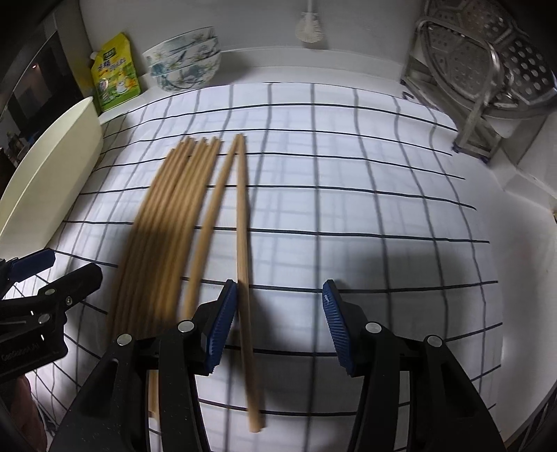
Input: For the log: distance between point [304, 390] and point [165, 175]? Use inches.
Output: Approximately 8.0 inches
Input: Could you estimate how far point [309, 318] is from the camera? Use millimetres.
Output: Approximately 120 millimetres
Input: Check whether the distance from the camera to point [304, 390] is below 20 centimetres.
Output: Yes
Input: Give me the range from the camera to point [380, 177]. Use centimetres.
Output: Approximately 16.6 centimetres
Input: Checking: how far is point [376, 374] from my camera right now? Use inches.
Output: Approximately 2.1 inches
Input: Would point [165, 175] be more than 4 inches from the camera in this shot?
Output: Yes
